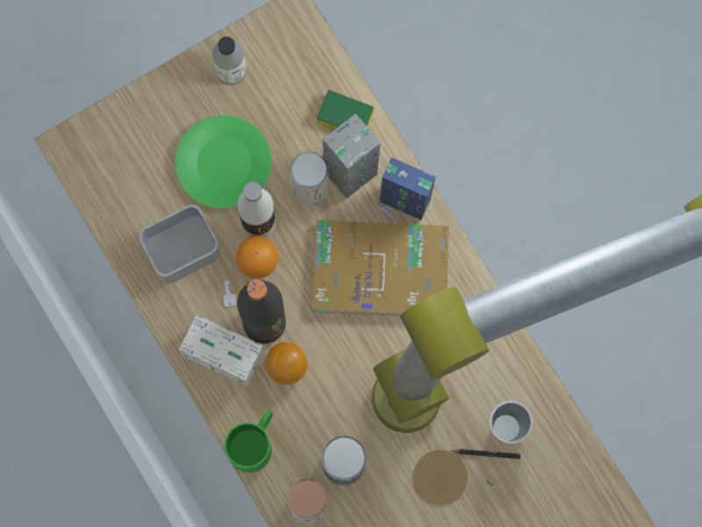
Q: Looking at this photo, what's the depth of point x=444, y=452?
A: 9.6 feet
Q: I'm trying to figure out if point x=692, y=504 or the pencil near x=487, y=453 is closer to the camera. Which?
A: The pencil near x=487, y=453
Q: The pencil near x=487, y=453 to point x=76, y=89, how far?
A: 4.6 feet
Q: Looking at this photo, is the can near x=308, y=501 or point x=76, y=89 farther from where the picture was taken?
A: Point x=76, y=89
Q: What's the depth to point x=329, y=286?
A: 9.7 feet
